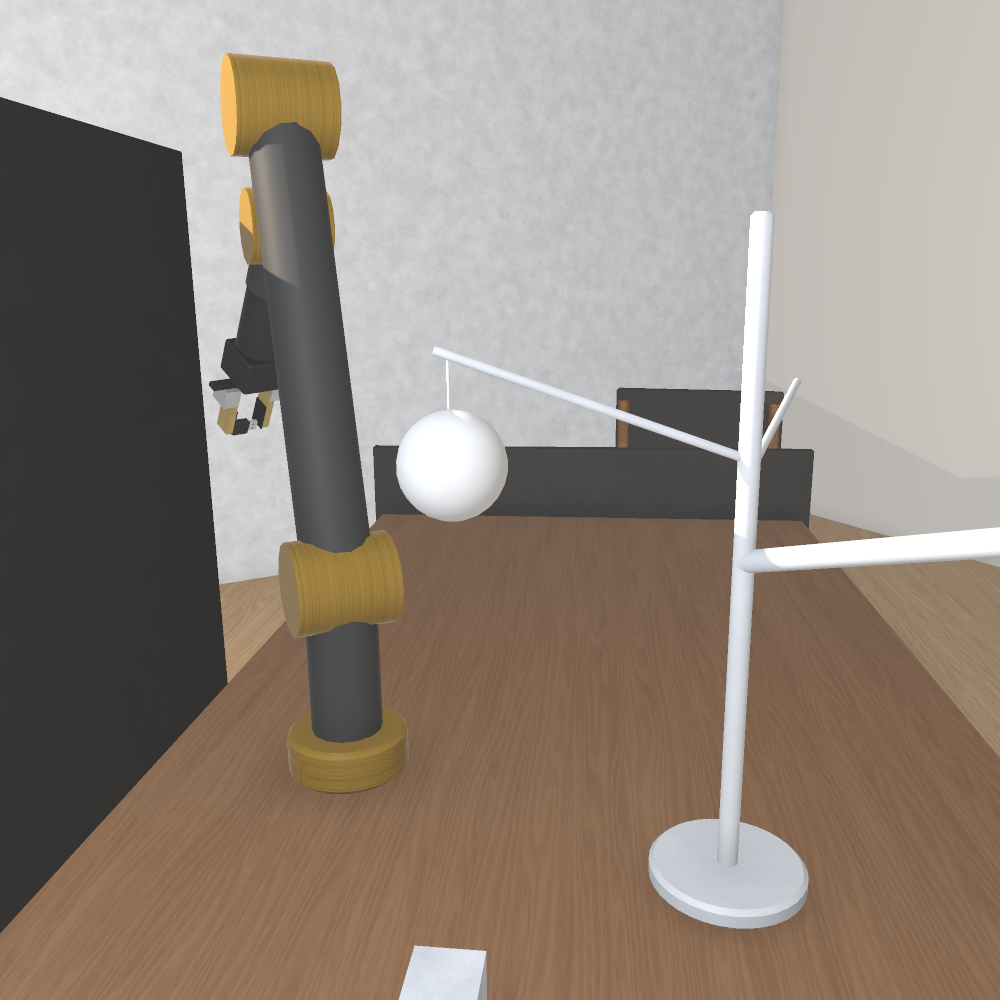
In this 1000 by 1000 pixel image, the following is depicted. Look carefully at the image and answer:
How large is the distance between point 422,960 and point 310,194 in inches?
21.13

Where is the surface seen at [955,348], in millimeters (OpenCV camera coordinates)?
(1832, -609, 3678)

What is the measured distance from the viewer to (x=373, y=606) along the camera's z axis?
693mm

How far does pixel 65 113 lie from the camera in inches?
116.64

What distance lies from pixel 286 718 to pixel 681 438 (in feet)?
1.591

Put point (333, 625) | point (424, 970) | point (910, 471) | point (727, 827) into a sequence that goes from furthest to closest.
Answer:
point (910, 471) > point (333, 625) > point (727, 827) > point (424, 970)

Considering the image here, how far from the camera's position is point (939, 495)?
3823 mm

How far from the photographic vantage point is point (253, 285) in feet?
3.066

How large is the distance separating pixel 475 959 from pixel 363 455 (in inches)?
129.30

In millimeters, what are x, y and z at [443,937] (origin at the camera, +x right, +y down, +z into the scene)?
(-34, 264, 553)

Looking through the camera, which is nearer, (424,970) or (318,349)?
(424,970)

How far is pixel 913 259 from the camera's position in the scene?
379.6 cm

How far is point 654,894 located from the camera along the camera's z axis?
58.9 centimetres

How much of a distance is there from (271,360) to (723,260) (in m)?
3.757

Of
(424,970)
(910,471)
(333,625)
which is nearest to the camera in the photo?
(424,970)

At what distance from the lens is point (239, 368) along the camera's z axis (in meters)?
0.991

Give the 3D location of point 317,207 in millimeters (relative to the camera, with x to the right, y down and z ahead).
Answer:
(-141, -226, 707)

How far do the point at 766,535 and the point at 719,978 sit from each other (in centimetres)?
95.2

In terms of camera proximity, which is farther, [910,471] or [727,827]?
[910,471]

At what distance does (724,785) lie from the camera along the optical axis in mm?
583

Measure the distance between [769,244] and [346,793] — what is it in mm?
498

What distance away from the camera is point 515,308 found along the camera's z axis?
3.887 metres
